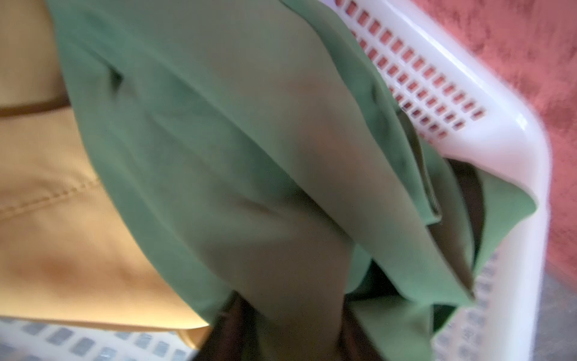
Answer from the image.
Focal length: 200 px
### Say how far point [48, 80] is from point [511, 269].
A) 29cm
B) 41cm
A

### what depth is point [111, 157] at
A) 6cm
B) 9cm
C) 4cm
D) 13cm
B

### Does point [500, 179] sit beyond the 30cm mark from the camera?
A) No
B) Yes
A

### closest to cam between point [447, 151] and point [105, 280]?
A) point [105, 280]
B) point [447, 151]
A

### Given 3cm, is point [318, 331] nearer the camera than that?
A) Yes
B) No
B

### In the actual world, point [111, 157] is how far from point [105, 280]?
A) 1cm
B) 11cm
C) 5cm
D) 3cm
C

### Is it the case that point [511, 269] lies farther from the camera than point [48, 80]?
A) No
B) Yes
B

